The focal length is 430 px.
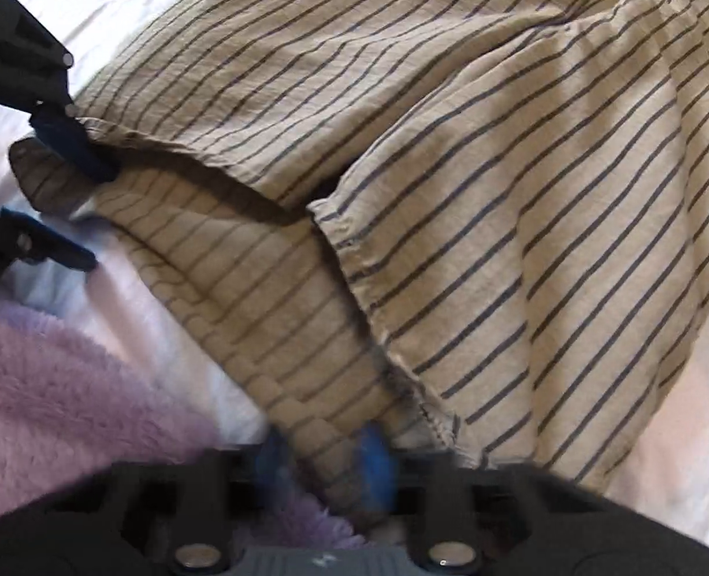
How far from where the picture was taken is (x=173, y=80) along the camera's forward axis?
16.5 cm

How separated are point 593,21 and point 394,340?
19.7cm

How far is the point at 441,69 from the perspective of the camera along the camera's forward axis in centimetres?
16.3

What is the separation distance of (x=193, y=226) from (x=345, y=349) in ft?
0.230

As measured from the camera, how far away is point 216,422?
0.158 meters

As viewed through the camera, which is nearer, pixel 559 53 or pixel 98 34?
pixel 559 53

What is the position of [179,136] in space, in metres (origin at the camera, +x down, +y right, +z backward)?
(-0.066, -0.073, -0.166)

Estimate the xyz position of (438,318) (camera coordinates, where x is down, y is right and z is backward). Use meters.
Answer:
(0.009, 0.026, -0.131)

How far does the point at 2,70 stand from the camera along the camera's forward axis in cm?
11.1

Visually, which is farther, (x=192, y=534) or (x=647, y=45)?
(x=647, y=45)

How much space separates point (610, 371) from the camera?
0.132m

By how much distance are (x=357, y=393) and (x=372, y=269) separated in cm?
4.0

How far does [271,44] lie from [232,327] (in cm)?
12.8

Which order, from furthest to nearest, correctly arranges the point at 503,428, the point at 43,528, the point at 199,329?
the point at 199,329 → the point at 503,428 → the point at 43,528

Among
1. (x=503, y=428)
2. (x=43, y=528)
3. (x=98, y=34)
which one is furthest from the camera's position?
(x=98, y=34)

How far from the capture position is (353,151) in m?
0.153

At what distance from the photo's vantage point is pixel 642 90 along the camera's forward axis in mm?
164

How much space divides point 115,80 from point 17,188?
0.094m

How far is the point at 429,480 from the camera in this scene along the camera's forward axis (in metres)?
0.079

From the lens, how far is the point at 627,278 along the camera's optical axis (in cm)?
13.5

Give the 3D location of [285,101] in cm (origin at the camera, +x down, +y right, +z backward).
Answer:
(-7.7, -2.7, -16.5)

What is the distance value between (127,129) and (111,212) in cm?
3.8
